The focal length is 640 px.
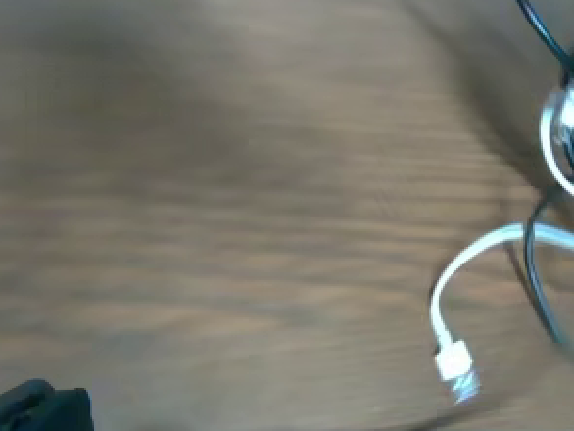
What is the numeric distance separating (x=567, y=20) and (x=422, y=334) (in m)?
0.264

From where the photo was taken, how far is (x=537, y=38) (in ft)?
1.384

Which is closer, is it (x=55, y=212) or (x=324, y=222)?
(x=55, y=212)

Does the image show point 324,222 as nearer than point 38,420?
No

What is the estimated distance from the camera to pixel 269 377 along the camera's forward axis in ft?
1.007

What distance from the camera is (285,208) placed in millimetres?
333

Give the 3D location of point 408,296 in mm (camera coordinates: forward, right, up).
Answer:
(339, 66, -44)

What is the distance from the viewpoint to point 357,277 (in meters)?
0.333

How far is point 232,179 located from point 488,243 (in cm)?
15.3

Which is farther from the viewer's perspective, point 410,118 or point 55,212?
point 410,118

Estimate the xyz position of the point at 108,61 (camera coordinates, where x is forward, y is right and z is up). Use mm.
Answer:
(328, -87, 76)

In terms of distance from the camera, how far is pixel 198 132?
1.087ft

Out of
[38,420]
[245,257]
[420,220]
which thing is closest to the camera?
[38,420]

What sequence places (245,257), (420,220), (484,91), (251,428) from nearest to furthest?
(251,428), (245,257), (420,220), (484,91)

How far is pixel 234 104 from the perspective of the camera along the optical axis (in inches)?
13.44

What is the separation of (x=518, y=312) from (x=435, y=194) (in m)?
0.083

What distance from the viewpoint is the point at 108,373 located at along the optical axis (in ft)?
0.949

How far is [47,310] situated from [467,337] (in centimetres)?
20.8

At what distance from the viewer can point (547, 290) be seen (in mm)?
366

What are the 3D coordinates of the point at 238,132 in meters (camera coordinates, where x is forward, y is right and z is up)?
(0.338, -0.024, 0.043)

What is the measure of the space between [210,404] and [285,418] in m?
0.035

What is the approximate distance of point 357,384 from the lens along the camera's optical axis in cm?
31.8

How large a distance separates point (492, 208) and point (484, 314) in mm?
65
